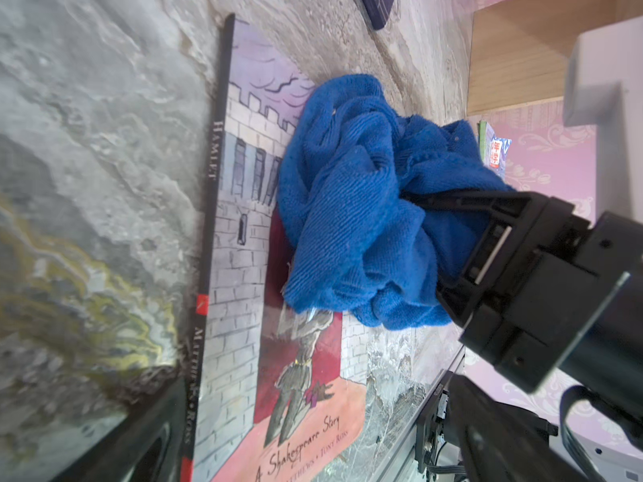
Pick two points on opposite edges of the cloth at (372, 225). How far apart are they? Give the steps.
True size ~ 11.9 cm
Edge pixels: (334, 310), (421, 117)
Size in pixels = sqrt((421 - 334)**2 + (310 - 117)**2) = 212 px
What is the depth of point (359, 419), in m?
0.218
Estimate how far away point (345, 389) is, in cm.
19.7
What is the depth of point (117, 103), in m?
0.079
